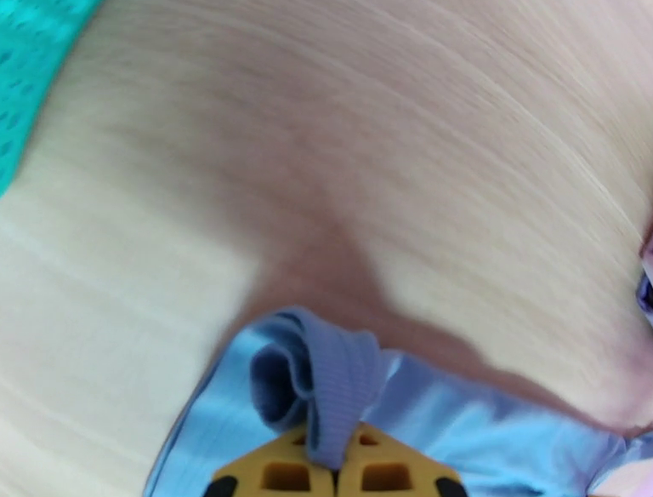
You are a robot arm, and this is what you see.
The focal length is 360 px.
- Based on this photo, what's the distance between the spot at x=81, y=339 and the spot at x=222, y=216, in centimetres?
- The spot at x=81, y=339 and the spot at x=222, y=216 sit about 8.4 cm from each other.
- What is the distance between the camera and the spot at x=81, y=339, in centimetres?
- In camera coordinates, the spot at x=81, y=339 has a depth of 11.8 cm.
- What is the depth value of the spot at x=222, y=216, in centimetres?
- From where the picture was taken, the spot at x=222, y=216 is about 11.4 cm away.
